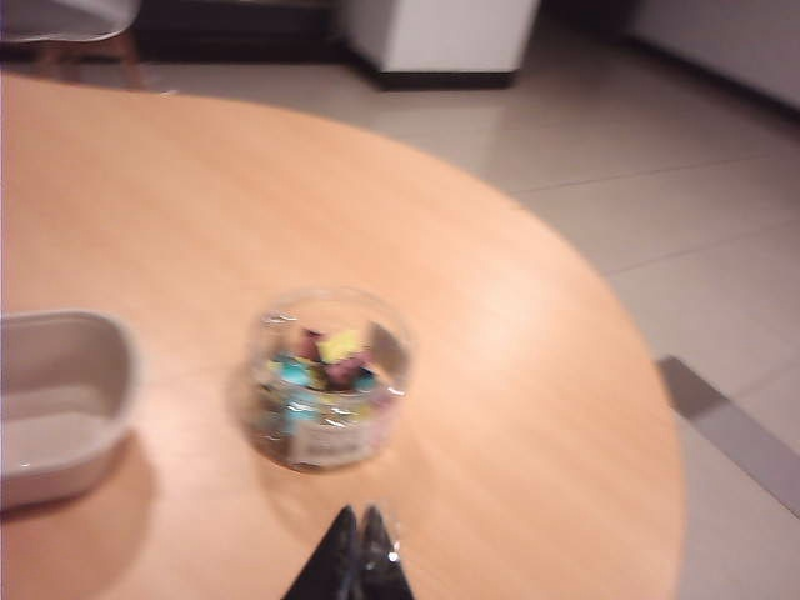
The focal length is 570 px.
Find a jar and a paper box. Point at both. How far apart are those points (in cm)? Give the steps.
Jar: pixel (328, 374), depth: about 35.7 cm
Paper box: pixel (63, 400), depth: about 33.8 cm
Difference across the image: about 15.4 cm
Depth difference = 35.7 - 33.8 = 1.9 cm
Total distance = sqrt(difference across the image^2 + depth difference^2) = sqrt(15.4^2 + 1.9^2) = 15.5 cm
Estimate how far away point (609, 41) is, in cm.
499.2
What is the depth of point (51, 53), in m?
1.688
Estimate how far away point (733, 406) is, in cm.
156.2
